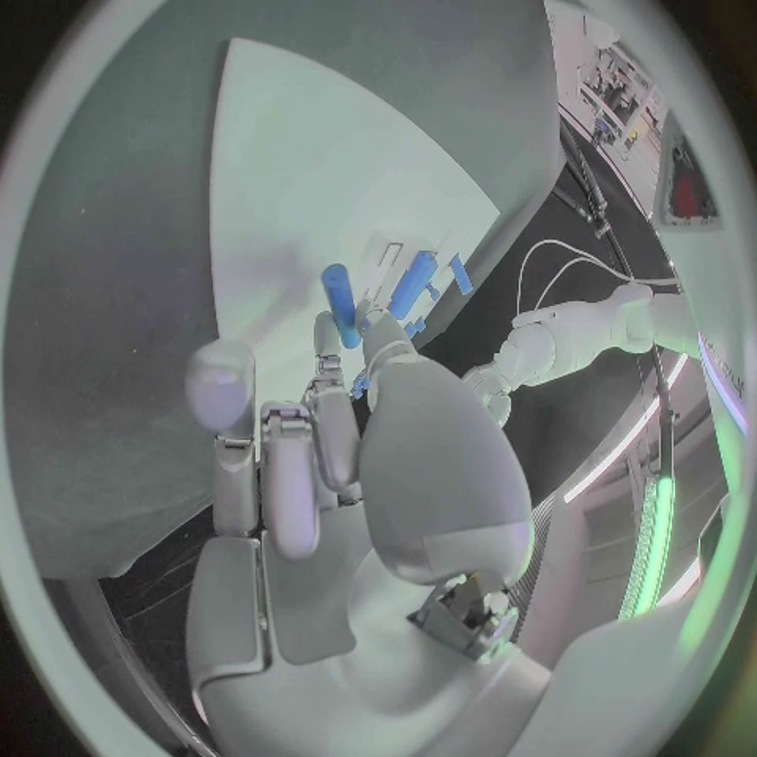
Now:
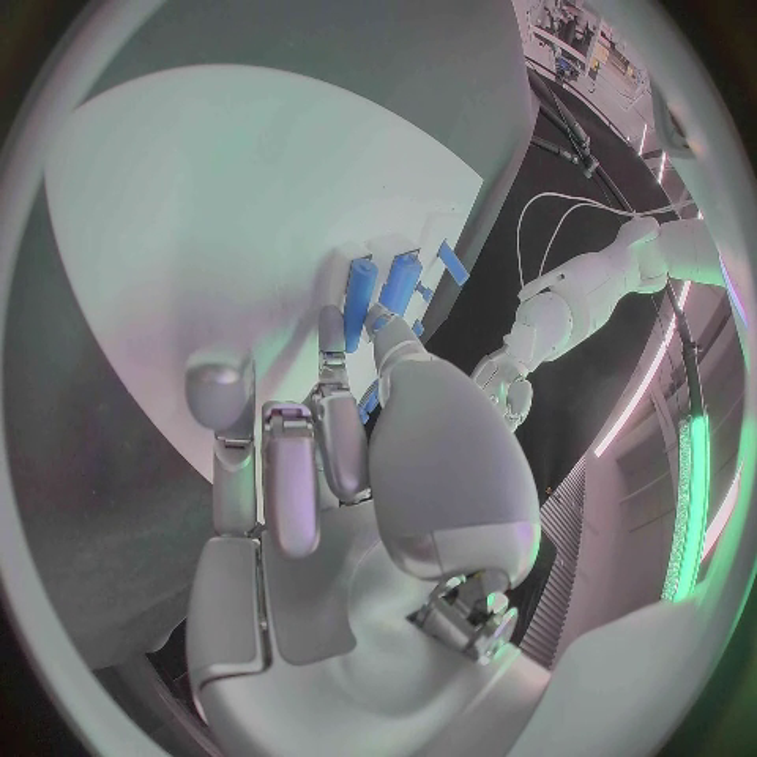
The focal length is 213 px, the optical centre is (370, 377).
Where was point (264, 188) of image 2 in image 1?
[352, 172]
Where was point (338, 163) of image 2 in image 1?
[398, 172]
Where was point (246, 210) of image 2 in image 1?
[338, 181]
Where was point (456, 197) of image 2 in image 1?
[473, 221]
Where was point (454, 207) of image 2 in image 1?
[470, 229]
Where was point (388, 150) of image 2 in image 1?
[431, 173]
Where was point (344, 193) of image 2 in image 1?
[396, 194]
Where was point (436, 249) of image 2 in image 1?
[449, 259]
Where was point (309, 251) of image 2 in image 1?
[364, 226]
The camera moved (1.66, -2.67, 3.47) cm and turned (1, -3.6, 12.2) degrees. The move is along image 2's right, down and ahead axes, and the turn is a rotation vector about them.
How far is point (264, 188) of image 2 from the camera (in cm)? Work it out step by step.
In image 1: (352, 172)
Lens distortion: too large to triangulate
Depth by eye ~ 5.9 cm
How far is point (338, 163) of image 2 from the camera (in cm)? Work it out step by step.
In image 1: (398, 172)
Lens distortion: too large to triangulate
Depth by eye ~ 7.5 cm
